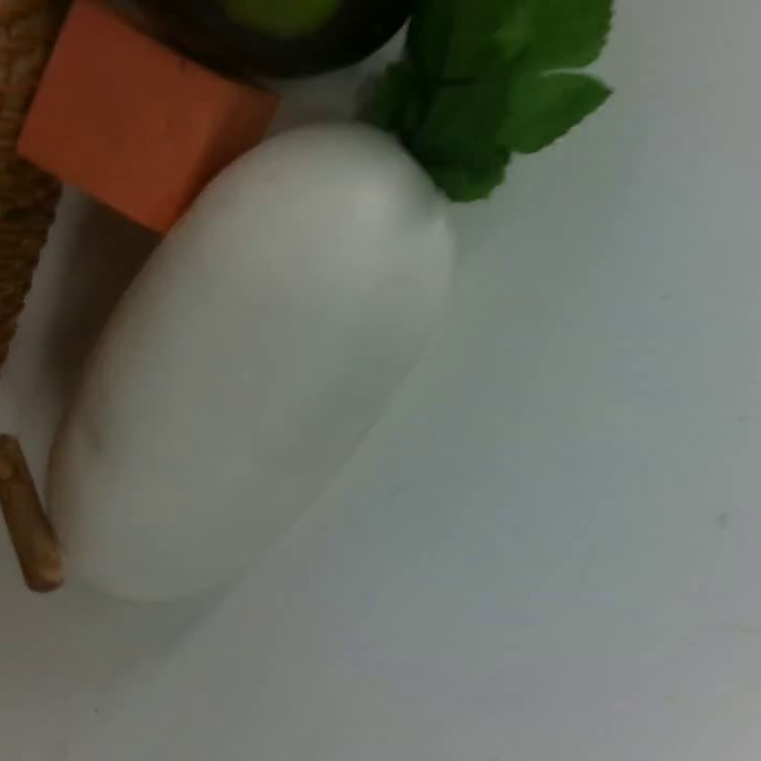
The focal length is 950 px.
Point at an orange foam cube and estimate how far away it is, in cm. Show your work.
Pixel: (137, 125)
Opposite edges: (98, 199), (177, 53)
Apparent size = sqrt((177 - 98)^2 + (199 - 53)^2) = 166 px
Physical size: about 3.3 cm
Depth = focal length * physical size / apparent size = 950 * 3.3 / 166 = 18.9 cm
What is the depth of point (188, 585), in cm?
21.1
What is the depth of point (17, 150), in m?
0.195
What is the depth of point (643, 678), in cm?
23.9
